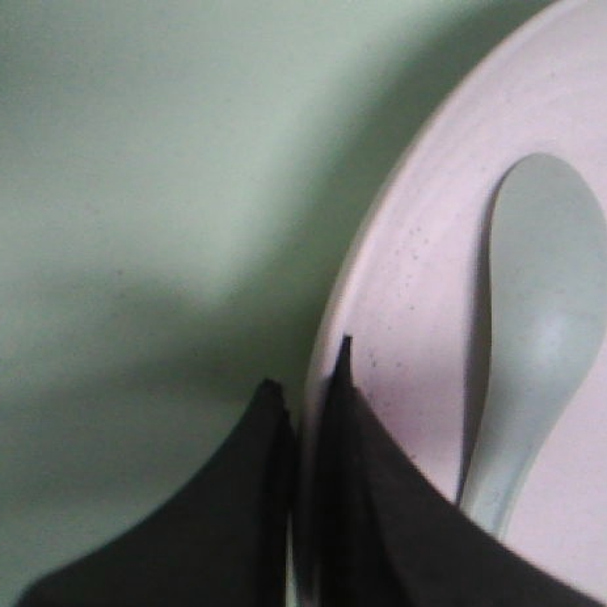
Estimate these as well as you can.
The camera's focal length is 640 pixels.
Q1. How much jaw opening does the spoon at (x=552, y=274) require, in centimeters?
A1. ~2.7 cm.

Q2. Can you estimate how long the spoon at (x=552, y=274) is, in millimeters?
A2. ~82 mm.

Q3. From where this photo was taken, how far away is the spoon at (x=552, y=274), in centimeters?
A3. ~16.2 cm.

